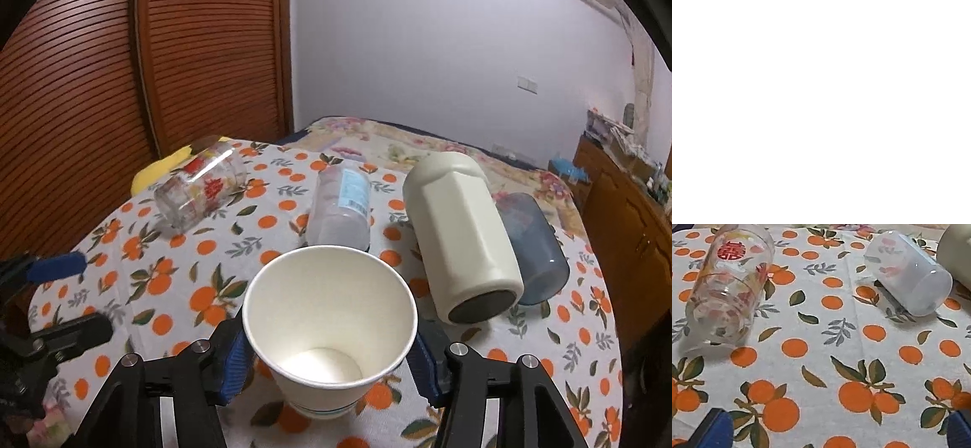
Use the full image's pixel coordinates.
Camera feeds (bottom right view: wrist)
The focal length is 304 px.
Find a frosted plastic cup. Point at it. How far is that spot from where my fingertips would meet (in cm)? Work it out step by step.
Where the fingertips would meet: pixel (840, 408), depth ≈ 13.1 cm
Frosted plastic cup: pixel (909, 279), depth ≈ 27.0 cm
Ahead = object depth − fingertip depth = 27.0 − 13.1 = 13.9 cm
Right of the fingertips ≈ 6.2 cm
Down from the fingertips ≈ -8.1 cm
Distance = √(ahead² + right² + down²) = √(13.9² + 6.2² + (-8.1)²) = 17.2 cm
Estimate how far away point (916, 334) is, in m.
0.271
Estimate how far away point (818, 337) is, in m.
0.253
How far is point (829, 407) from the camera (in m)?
0.202
